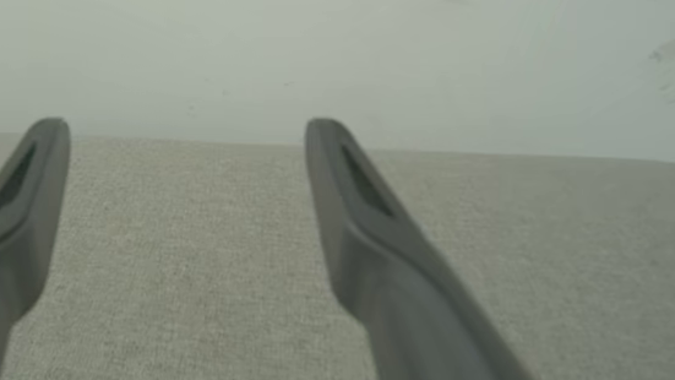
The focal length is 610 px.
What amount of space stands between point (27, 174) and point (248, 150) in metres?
0.39

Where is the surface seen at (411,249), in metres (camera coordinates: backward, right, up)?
(-0.084, 0.009, -0.007)

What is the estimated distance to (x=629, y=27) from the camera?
0.64 meters

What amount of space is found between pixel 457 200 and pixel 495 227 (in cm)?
3.2

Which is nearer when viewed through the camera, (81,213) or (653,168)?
(81,213)

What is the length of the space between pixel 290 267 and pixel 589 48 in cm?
44.7

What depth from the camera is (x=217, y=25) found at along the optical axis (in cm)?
61.1

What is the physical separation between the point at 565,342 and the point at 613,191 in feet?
0.55

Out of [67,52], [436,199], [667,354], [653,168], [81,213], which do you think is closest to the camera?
[667,354]

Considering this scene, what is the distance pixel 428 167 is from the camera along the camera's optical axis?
46.6 cm

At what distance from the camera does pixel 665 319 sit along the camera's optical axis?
0.34m

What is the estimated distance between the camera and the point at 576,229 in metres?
0.41

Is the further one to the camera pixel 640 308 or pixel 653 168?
pixel 653 168

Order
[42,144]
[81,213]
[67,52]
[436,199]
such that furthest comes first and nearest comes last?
[67,52]
[436,199]
[81,213]
[42,144]

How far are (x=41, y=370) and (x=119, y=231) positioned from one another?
4.22 inches

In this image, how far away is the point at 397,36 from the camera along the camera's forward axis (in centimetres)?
62.9

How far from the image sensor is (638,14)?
24.85 inches

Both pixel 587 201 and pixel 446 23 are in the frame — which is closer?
pixel 587 201

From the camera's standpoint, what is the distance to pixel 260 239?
0.36 metres

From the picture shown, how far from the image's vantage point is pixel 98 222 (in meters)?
0.36

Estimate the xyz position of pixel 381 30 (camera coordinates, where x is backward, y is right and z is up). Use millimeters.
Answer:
(-624, 45, 163)

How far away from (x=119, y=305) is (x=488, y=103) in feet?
1.58

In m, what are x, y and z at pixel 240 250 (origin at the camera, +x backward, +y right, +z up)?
(-0.348, -0.055, -0.035)
